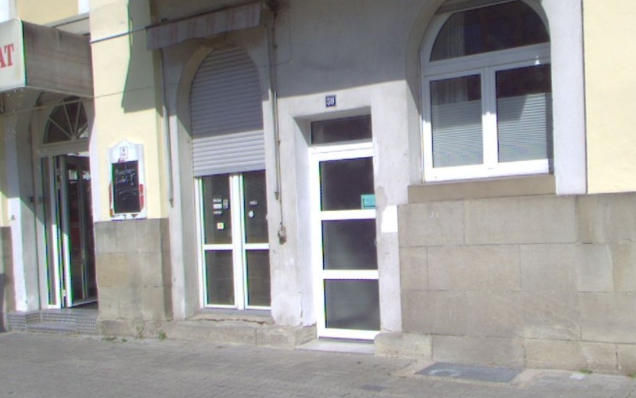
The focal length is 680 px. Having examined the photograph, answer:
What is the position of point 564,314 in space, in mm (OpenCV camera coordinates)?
(2178, 977, 5778)

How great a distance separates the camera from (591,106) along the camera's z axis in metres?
5.76

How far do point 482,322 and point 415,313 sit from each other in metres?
0.70

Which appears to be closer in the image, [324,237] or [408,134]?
[408,134]

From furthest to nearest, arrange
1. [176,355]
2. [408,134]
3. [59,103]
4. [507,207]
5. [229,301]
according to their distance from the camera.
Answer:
[59,103], [229,301], [176,355], [408,134], [507,207]

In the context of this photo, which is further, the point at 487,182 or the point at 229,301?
the point at 229,301

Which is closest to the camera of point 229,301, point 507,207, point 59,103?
point 507,207

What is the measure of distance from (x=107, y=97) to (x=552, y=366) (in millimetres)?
6563

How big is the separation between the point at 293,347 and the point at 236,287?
4.53ft

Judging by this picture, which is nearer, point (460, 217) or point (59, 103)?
point (460, 217)

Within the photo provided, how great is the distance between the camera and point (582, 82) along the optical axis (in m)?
5.85

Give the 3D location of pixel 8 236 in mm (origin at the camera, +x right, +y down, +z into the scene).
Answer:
(-4558, 554, 10669)

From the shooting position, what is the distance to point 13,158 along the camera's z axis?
10.7 m

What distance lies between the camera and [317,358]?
23.0 feet

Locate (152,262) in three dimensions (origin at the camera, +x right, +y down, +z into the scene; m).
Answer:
(-2.05, 0.77, 8.77)

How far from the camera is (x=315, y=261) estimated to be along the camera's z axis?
7.89 metres

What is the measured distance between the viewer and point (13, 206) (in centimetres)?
1072

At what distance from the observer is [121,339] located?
888 cm

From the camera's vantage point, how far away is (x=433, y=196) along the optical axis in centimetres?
670

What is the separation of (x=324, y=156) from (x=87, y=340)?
154 inches

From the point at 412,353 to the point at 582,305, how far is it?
1765 millimetres

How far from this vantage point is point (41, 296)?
10.8 metres

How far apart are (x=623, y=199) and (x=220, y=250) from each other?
5.03 meters
